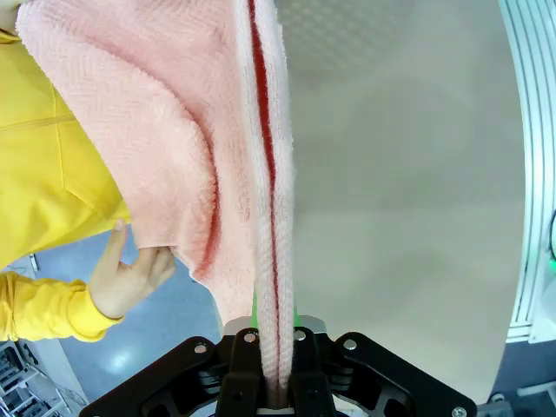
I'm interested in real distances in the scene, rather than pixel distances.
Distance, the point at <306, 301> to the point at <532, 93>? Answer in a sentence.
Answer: The straight-line distance between the point at <306, 301> and the point at <532, 93> is 63.9 centimetres.
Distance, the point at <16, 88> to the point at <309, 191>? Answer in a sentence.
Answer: The straight-line distance between the point at <16, 88> and the point at <309, 191> is 47.1 centimetres.
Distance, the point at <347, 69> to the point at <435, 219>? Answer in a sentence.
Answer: The straight-line distance between the point at <347, 69> and the point at <435, 219> is 27.9 centimetres.
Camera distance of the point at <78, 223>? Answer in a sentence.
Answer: The camera is separated from the point at <78, 223> by 40.4 centimetres.
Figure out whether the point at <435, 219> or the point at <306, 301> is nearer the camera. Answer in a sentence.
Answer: When the point at <306, 301> and the point at <435, 219> are compared by distance to the camera, the closer is the point at <435, 219>.
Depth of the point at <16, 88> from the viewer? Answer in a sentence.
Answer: The camera is separated from the point at <16, 88> by 27.6 centimetres.
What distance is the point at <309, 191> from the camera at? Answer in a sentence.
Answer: The point at <309, 191> sits 52.3 centimetres from the camera.
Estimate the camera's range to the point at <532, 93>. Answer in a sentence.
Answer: Relative to the camera, the point at <532, 93> sits at a depth of 46.5 centimetres.
